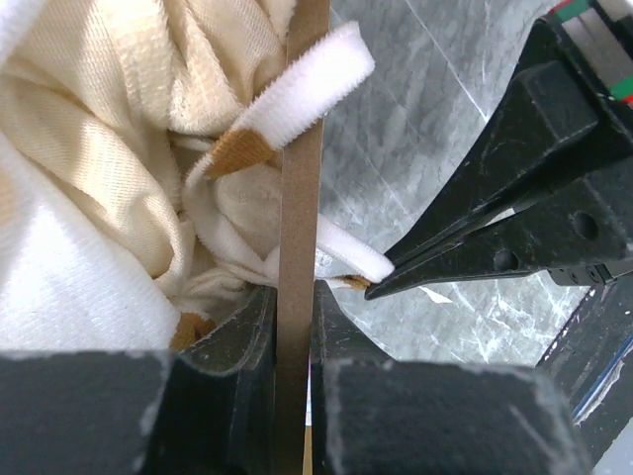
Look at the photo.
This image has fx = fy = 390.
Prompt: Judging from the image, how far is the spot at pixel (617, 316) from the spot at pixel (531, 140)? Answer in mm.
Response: The distance is about 305 mm.

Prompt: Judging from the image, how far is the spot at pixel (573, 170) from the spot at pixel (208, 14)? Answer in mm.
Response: The distance is about 107 mm.

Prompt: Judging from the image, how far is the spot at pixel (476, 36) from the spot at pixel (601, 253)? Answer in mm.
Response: The distance is about 197 mm.

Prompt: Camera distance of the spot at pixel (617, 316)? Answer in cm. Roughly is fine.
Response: Its depth is about 31 cm.

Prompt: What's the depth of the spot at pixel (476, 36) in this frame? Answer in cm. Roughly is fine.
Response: The depth is 24 cm.

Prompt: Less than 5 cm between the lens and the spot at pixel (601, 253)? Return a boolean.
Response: false

